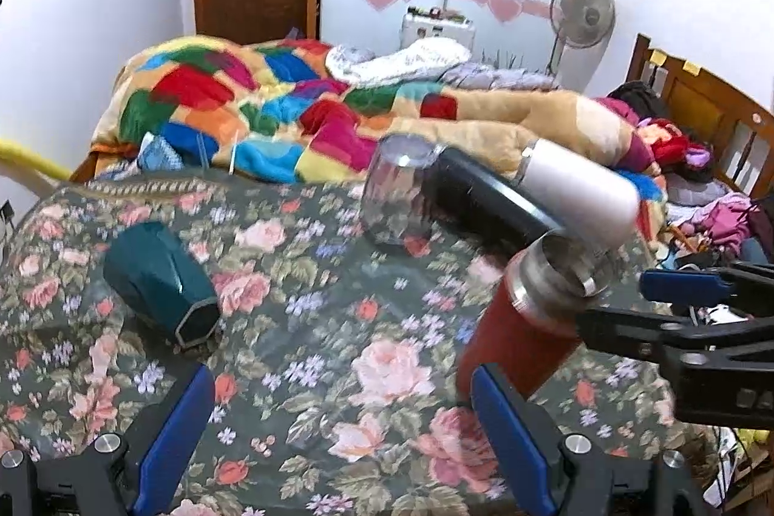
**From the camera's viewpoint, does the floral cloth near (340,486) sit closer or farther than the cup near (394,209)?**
Closer

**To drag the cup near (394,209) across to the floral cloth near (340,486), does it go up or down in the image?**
Down

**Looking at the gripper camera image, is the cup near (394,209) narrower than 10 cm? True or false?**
True

